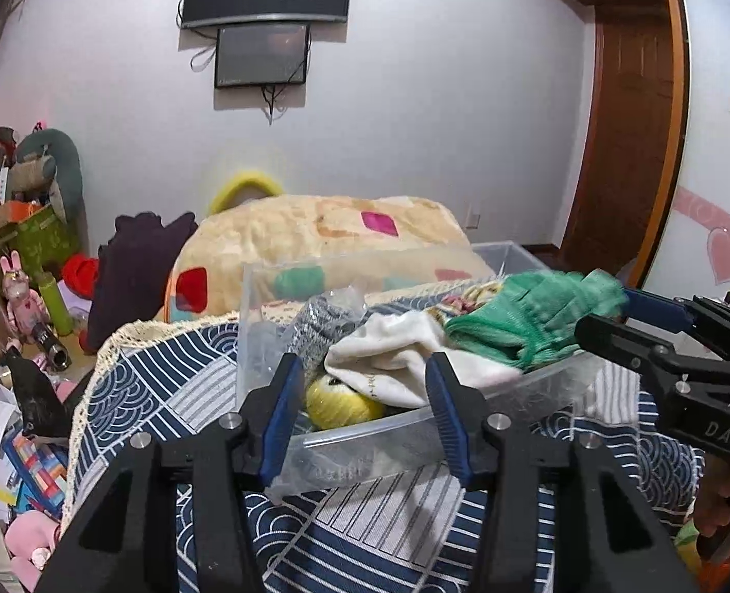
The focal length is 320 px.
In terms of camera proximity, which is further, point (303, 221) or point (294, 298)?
point (303, 221)

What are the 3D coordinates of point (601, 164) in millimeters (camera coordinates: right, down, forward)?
(1605, -872, 1567)

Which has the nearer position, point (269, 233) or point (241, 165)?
point (269, 233)

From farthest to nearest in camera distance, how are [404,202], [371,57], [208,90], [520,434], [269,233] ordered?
[371,57]
[208,90]
[404,202]
[269,233]
[520,434]

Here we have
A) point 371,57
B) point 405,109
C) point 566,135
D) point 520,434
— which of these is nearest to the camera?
point 520,434

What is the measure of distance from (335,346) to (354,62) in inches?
57.20

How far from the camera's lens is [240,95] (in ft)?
3.619

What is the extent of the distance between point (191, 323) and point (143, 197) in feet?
4.420

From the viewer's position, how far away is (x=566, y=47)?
1270 millimetres

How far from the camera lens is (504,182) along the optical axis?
174.2cm

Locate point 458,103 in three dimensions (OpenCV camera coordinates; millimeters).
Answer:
(491, -1006, 1385)

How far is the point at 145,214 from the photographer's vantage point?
708 mm

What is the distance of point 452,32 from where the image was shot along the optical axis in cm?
114.5

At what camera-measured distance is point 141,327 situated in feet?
0.897

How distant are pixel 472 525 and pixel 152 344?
29.9 centimetres

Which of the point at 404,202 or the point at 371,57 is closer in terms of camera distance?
the point at 404,202

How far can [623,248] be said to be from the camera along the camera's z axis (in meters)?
1.522

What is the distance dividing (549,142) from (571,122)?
28.9 cm

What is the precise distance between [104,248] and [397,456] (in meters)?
0.886

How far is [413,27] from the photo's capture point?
3.605 ft

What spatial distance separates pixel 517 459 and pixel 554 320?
136mm

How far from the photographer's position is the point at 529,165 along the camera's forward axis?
1720 millimetres

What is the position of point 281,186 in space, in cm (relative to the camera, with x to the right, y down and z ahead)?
(-39.7, -51.7, 140.2)
